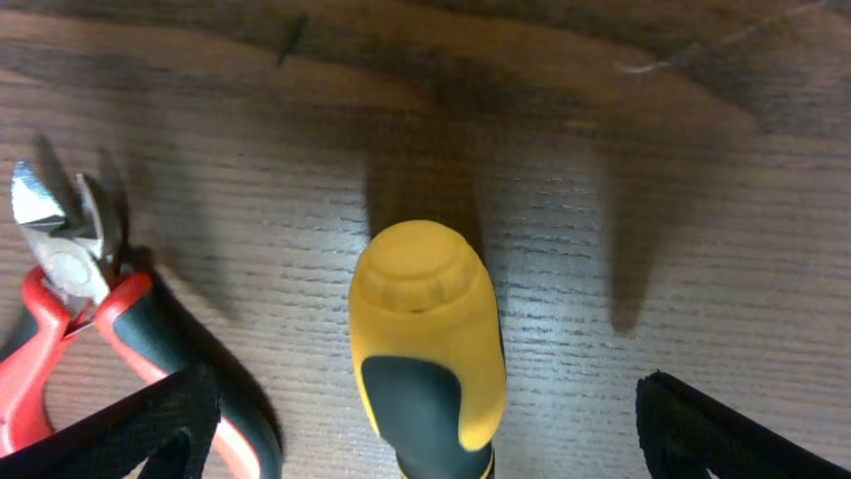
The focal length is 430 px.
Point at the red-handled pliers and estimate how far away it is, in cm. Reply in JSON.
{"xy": [77, 292], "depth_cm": 9.2}
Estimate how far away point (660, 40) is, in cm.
7.2
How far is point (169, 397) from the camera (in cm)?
7.9
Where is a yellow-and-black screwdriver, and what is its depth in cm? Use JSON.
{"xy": [423, 314], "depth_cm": 6.6}
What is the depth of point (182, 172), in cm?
8.8
